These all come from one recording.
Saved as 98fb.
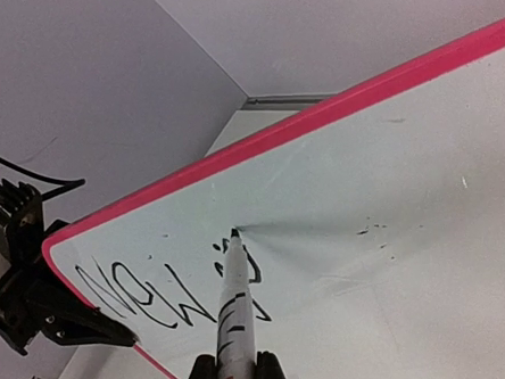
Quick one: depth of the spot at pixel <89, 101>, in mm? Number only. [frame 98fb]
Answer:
662
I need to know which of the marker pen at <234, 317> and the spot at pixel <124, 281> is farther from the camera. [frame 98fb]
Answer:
spot at pixel <124, 281>
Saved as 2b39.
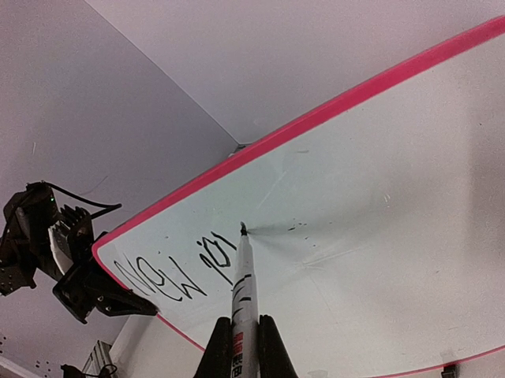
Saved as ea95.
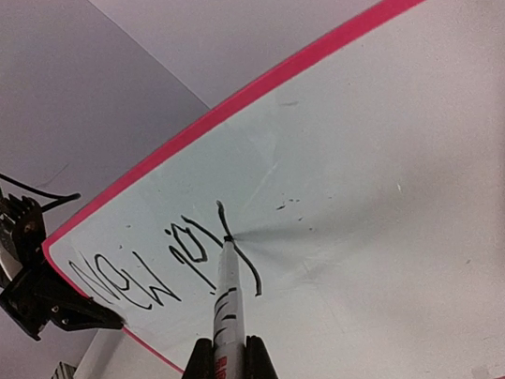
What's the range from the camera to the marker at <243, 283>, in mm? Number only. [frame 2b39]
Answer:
109
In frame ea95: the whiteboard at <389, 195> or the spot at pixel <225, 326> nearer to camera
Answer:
spot at pixel <225, 326>
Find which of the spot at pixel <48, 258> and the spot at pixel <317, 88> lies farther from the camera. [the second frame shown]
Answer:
spot at pixel <317, 88>
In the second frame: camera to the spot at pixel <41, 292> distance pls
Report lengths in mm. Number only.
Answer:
545
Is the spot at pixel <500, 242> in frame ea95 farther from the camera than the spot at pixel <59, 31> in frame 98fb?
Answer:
no
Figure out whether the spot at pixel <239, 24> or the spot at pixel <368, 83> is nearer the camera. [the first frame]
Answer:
spot at pixel <368, 83>
